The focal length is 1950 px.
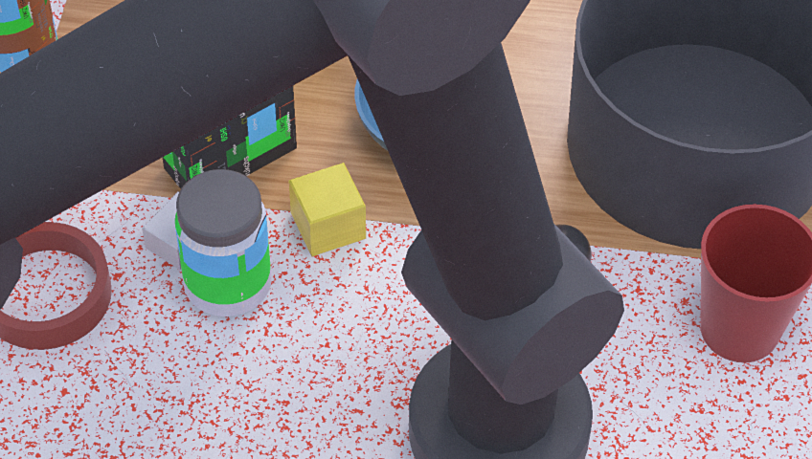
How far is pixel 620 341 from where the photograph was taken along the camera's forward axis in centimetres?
134.2

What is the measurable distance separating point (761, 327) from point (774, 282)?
0.197 ft

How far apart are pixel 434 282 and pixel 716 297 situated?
0.755ft

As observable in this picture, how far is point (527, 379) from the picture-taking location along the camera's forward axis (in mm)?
1136

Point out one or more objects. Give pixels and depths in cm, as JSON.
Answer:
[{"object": "jar", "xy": [223, 243], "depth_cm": 127.8}]

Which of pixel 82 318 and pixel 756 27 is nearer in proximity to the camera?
pixel 82 318

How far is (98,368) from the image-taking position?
1.325 meters

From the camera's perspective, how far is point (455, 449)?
4.103ft

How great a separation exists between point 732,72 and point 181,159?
42.6cm

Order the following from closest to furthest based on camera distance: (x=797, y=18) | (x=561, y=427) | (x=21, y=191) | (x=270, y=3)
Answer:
(x=270, y=3), (x=21, y=191), (x=561, y=427), (x=797, y=18)

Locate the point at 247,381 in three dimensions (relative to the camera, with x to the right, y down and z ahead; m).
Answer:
(-0.107, 0.103, 1.320)

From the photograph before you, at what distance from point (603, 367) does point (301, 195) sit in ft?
0.793

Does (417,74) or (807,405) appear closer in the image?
(417,74)

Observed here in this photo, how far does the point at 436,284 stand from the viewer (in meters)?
1.142

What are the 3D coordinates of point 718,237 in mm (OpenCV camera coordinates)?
(209, 5, 1302)

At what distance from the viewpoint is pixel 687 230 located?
1371mm

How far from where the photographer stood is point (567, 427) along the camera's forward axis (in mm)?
1261

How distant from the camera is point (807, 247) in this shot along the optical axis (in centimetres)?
128.6
